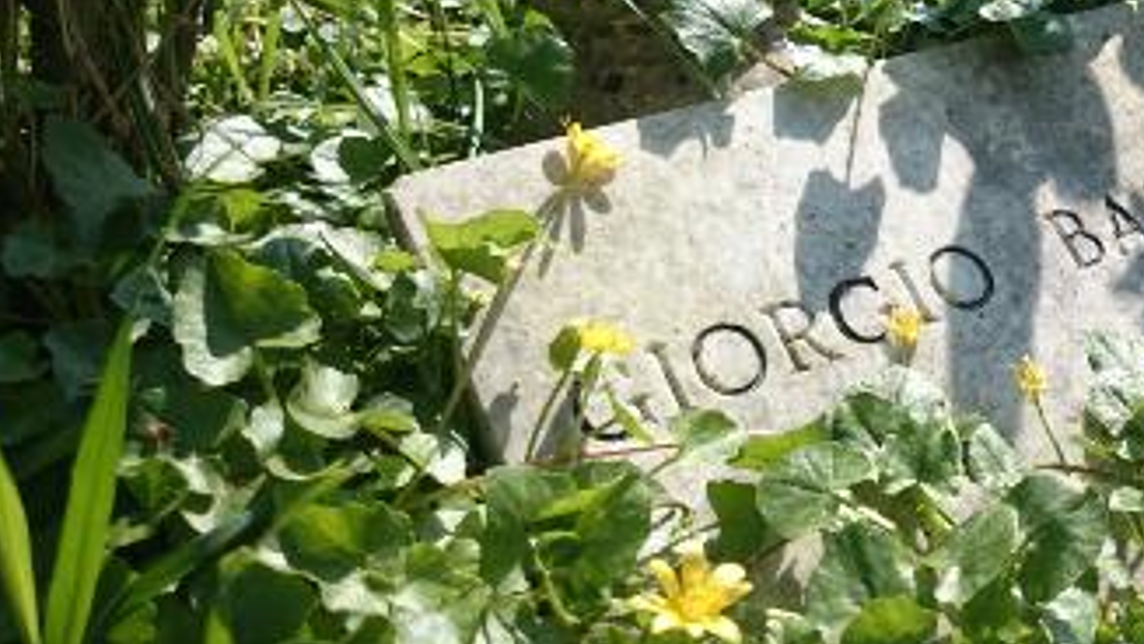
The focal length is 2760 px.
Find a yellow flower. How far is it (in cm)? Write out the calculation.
Position in the image: (694, 596)
Opposite edges: (634, 596), (746, 593)
Span in pixels = √((746 - 634)² + (596 - 593)²) = 112 px
Real span ≈ 3.2 cm
Distance from the camera = focal length · real span / span in pixels = 2760 · 3.2 / 112 = 78.9 cm
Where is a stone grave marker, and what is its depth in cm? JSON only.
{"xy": [939, 229], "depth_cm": 99.9}
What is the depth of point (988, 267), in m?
0.994
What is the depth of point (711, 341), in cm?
93.9
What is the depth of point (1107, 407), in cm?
92.5
